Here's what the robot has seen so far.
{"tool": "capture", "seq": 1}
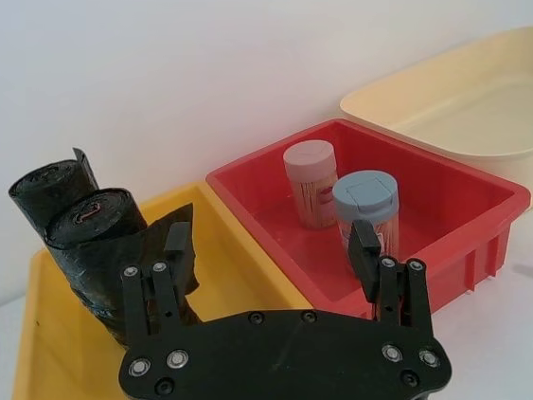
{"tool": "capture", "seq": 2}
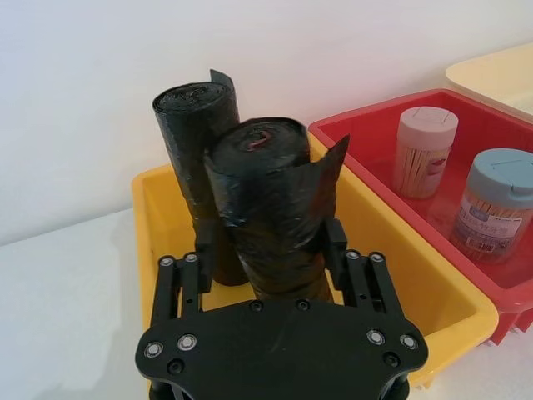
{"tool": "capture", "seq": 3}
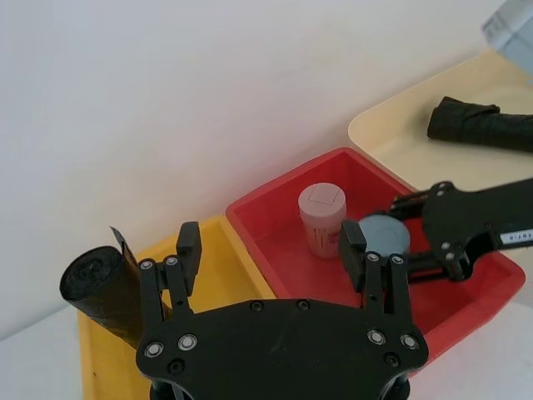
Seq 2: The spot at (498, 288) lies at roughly nineteen centimetres from the camera.
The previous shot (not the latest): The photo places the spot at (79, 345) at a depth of twenty-seven centimetres.
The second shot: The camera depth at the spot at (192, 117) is nineteen centimetres.
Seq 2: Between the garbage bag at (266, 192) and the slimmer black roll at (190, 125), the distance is eight centimetres.
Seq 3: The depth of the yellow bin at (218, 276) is forty-one centimetres.
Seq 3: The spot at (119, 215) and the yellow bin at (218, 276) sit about fourteen centimetres from each other.
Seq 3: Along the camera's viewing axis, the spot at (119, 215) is thirty-nine centimetres out.
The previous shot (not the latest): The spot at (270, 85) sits thirty-seven centimetres from the camera.
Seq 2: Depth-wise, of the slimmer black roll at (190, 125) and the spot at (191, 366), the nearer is the spot at (191, 366).
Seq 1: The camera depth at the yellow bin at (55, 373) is twenty-seven centimetres.
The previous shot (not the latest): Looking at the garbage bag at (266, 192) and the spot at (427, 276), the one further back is the spot at (427, 276).
